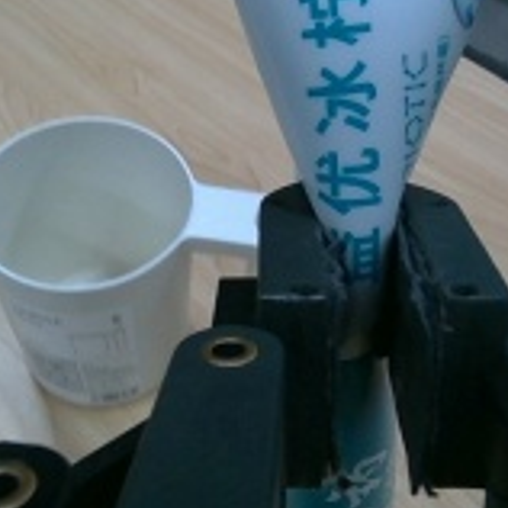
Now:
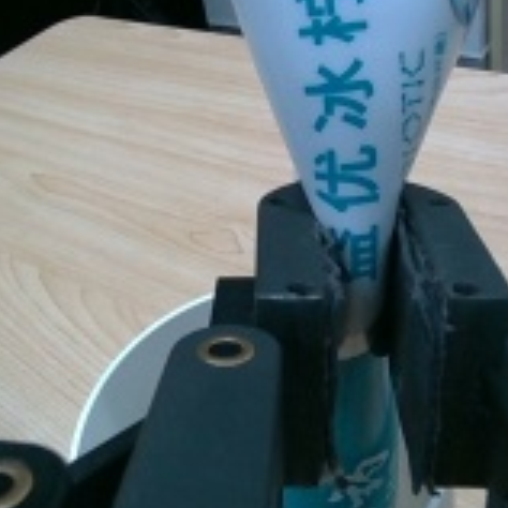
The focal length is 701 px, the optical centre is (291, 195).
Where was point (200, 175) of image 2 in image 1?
[126, 21]
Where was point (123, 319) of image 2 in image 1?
[31, 116]
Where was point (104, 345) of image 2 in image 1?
[10, 129]
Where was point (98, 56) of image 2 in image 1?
out of view
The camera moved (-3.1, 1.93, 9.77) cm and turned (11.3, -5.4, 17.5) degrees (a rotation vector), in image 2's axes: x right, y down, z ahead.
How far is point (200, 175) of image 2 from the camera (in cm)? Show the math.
In image 1: (126, 21)
Lens distortion: small
With the camera's turn undone = (126, 21) rotated by (-11.3, 5.4, -17.5) degrees = (174, 208)
Shift in y = 208 − 175 = 33 px
Pixels from centre = 208 − 195 = 13 px
Depth = (focal length × move down − pixels from centre × move ahead) ÷ shift = (701 × 1.93 − 13 × 9.77) ÷ 33 = (1352.93 − 127.01) ÷ 33 = 1225.92 ÷ 33 = 37.1 cm
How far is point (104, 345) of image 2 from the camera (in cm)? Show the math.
In image 1: (10, 129)
Lens distortion: small
With the camera's turn undone = (10, 129) rotated by (-11.3, 5.4, -17.5) degrees = (95, 342)
Shift in x = 95 − 104 = -9 px, too small to triangulate
Depth ≈ 29.0 cm
